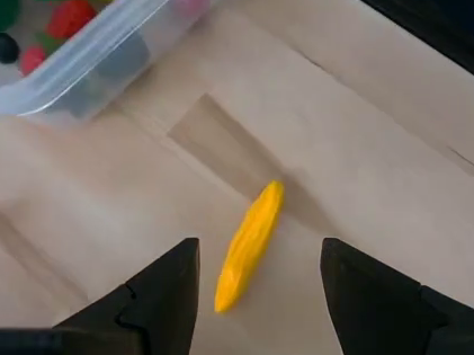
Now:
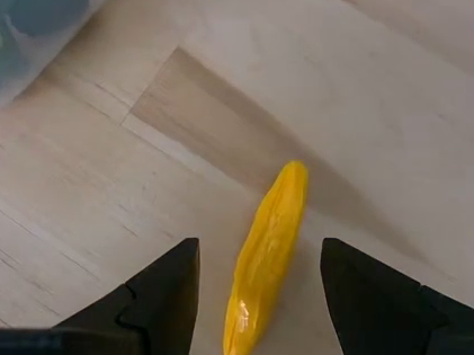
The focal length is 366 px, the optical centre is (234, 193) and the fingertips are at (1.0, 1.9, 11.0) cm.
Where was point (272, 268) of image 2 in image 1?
[252, 250]
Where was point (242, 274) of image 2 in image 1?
[232, 252]
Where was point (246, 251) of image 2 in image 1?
[236, 238]
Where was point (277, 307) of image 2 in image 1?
[255, 275]
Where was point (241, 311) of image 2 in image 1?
[228, 274]
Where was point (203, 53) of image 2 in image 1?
[222, 99]
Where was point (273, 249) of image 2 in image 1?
[253, 238]
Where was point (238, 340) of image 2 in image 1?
[225, 293]
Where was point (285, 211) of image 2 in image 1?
[265, 214]
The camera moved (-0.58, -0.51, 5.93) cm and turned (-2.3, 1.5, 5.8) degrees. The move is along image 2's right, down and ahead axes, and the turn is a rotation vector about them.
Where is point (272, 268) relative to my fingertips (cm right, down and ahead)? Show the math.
In image 1: (252, 250)
Lens distortion: small
With the camera's turn undone = (252, 250) rotated by (2.3, -1.5, -5.8) degrees = (247, 233)
Shift in y = 233 − 268 = -35 px
Pixels from centre = 233 − 193 = 40 px
Depth = (focal length × move down − pixels from centre × move ahead) / shift = (366 × (-0.51) − 40 × 5.93) / (-35) = (-186.66 − 237.2) / (-35) = -423.86 / (-35) = 12.1 cm
Right of the camera = (x − centre x) × depth / focal length = (272 − 234) × 12.1 / 366 = 1.3 cm
Down from the camera = (y − centre y) × depth / focal length = (268 − 193) × 12.1 / 366 = 2.5 cm
From the fingertips = (right, down, depth) − fingertips = (1.3, 2.5, 12.1) − (1.0, 1.9, 11.0) = (0.3, 0.6, 1.1) cm
If I closed now, would that point be between the fingertips? maybe
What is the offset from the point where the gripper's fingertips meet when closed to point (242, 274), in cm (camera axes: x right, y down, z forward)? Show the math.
In image 1: (232, 252)
Lens distortion: small
With the camera's turn undone = (232, 252) rotated by (2.3, -1.5, -5.8) degrees = (228, 237)
Shift in y = 237 − 274 = -37 px
Pixels from centre = 237 − 193 = 44 px
Depth = (focal length × move down − pixels from centre × move ahead) / shift = (366 × (-0.51) − 44 × 5.93) / (-37) = (-186.66 − 260.92) / (-37) = -447.58 / (-37) = 12.1 cm
Right of the camera = (x − centre x) × depth / focal length = (242 − 234) × 12.1 / 366 = 0.3 cm
Down from the camera = (y − centre y) × depth / focal length = (274 − 193) × 12.1 / 366 = 2.7 cm
From the fingertips = (right, down, depth) − fingertips = (0.3, 2.7, 12.1) − (1.0, 1.9, 11.0) = (-0.7, 0.8, 1.1) cm
If I closed now, would that point be between the fingertips? maybe
